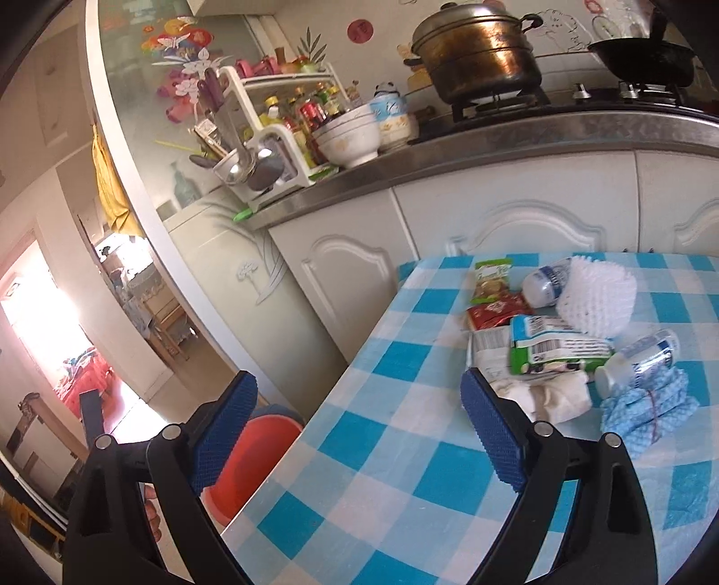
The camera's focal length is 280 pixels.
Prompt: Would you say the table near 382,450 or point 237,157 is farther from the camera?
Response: Point 237,157

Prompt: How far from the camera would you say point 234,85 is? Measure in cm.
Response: 42.8 cm

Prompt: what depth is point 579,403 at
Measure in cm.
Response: 15.3 cm

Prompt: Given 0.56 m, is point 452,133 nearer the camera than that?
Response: Yes

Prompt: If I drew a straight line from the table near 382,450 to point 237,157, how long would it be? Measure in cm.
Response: 59.7 cm

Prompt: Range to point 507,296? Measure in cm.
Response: 30.0 cm

